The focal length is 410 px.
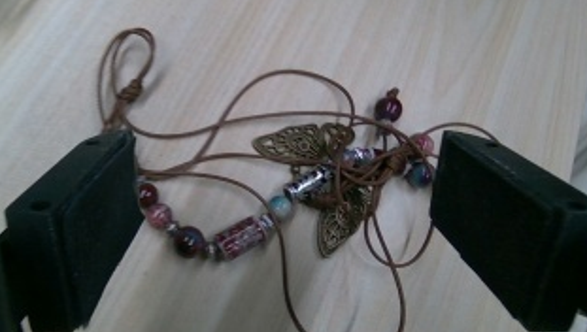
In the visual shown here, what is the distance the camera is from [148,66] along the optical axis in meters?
0.137

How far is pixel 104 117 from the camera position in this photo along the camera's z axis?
0.130m

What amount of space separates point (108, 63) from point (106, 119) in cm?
2.1

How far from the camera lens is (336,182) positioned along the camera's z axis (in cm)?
14.2

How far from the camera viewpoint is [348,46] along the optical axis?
0.161m

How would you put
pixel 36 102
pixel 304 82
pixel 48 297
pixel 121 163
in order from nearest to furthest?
pixel 48 297
pixel 121 163
pixel 36 102
pixel 304 82

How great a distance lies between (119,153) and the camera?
0.270ft

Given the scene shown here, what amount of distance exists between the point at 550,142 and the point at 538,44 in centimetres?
4.6

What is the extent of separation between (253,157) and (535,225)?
0.285 ft

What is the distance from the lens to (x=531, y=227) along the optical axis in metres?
0.073

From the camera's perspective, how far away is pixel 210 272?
126mm

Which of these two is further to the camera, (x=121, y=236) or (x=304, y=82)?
(x=304, y=82)

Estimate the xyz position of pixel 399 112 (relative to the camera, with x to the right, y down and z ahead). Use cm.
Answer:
(3.9, -2.0, 15.5)

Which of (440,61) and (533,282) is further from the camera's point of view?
(440,61)

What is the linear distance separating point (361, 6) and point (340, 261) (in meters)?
0.102

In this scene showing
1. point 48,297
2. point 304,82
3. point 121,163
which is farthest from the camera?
point 304,82

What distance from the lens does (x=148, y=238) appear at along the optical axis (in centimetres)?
12.4

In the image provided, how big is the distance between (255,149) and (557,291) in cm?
9.2

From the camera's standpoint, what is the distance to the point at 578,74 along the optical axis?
0.620ft

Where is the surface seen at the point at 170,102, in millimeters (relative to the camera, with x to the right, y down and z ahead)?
(-42, -22, 137)

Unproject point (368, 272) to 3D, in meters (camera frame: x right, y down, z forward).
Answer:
(0.025, 0.036, 0.141)

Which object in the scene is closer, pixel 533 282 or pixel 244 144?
pixel 533 282

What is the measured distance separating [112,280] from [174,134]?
0.162 ft
